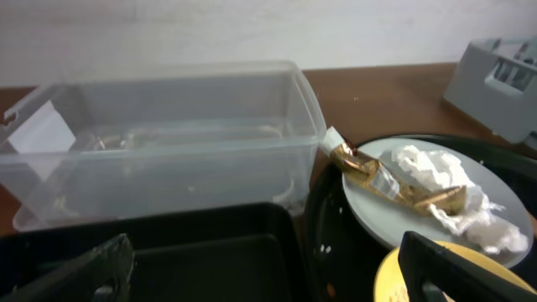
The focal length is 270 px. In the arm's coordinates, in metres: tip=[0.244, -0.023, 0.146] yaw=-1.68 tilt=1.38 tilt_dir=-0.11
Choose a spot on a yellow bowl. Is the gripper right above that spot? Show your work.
Yellow bowl: at (388, 279)
Going straight down, the gripper lands: below the image
Offset right in the image ≈ 0.094 m
Offset up in the image ≈ 0.052 m
Image right, in the arm's axes = (cos(yaw), sin(yaw)) = (cos(-1.68), sin(-1.68)) = (-0.109, -0.994)
Image up, in the arm's axes = (-sin(yaw), cos(yaw)) = (0.994, -0.109)
Move = offset right × image right + offset up × image up = 0.094 × (-0.109, -0.994) + 0.052 × (0.994, -0.109) = (0.041, -0.099) m
Goal = tip + move = (0.244, -0.023) + (0.041, -0.099) = (0.285, -0.122) m
Distance to move = √(0.041² + (-0.099)²) = 0.107 m
Lined up (within 0.02 m)? 0.107 ≥ 0.02, so no
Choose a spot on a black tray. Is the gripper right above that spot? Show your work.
Black tray: at (341, 268)
Going straight down, the gripper lands: below the image
Offset right in the image ≈ 0.069 m
Offset up in the image ≈ 0.080 m
Image right, in the arm's axes = (cos(yaw), sin(yaw)) = (cos(-1.68), sin(-1.68)) = (-0.109, -0.994)
Image up, in the arm's axes = (-sin(yaw), cos(yaw)) = (0.994, -0.109)
Move = offset right × image right + offset up × image up = 0.069 × (-0.109, -0.994) + 0.080 × (0.994, -0.109) = (0.072, -0.077) m
Goal = tip + move = (0.244, -0.023) + (0.072, -0.077) = (0.316, -0.100) m
Distance to move = √(0.072² + (-0.077)²) = 0.105 m
Lined up (within 0.02 m)? 0.105 ≥ 0.02, so no
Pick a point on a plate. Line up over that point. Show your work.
Plate: at (387, 219)
Going straight down, the gripper lands: below the image
Offset right in the image ≈ 0.129 m
Offset up in the image ≈ 0.135 m
Image right, in the arm's axes = (cos(yaw), sin(yaw)) = (cos(-1.68), sin(-1.68)) = (-0.109, -0.994)
Image up, in the arm's axes = (-sin(yaw), cos(yaw)) = (0.994, -0.109)
Move = offset right × image right + offset up × image up = 0.129 × (-0.109, -0.994) + 0.135 × (0.994, -0.109) = (0.120, -0.143) m
Goal = tip + move = (0.244, -0.023) + (0.120, -0.143) = (0.364, -0.166) m
Distance to move = √(0.120² + (-0.143)²) = 0.187 m
Lined up to begin with (within 0.02 m)? 0.187 ≥ 0.02, so no
